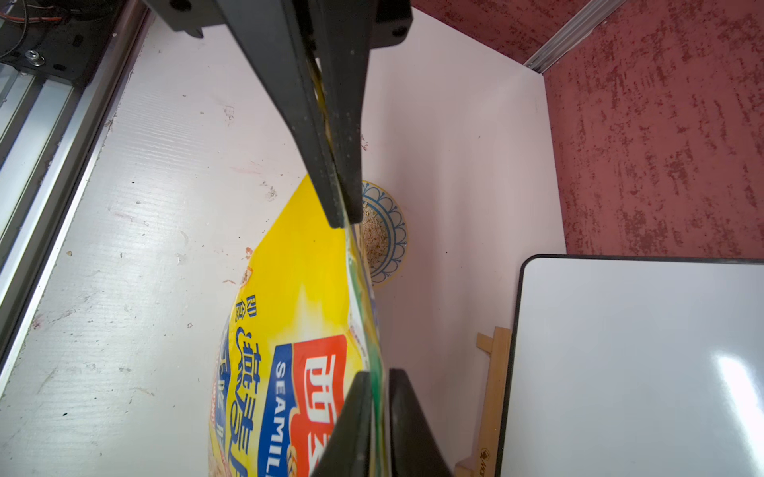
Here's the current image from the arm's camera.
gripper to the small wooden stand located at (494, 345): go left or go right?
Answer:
Right
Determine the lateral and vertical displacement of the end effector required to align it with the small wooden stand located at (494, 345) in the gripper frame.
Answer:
5.9 in right / 7.4 in down
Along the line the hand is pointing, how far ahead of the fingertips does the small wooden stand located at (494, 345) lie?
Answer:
~7.4 in
